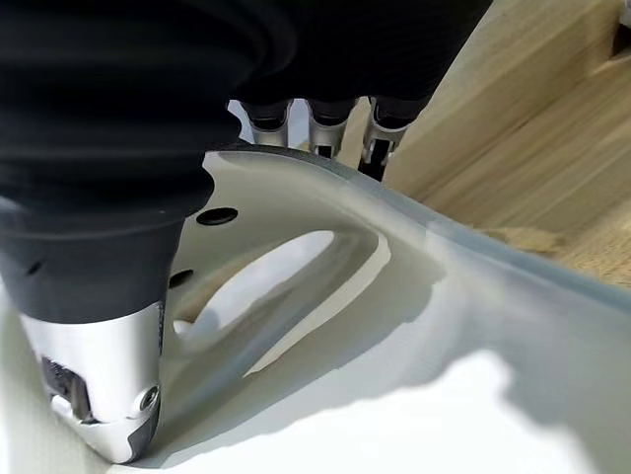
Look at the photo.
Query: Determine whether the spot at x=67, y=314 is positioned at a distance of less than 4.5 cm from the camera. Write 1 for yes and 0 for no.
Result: 0
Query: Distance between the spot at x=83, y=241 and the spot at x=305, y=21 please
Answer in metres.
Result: 0.057 m.
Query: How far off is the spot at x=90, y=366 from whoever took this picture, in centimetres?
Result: 6.8 cm.
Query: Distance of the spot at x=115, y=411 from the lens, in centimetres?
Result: 7.6 cm.
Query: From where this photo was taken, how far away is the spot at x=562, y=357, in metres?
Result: 0.087 m.
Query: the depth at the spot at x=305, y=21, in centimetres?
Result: 5.9 cm.
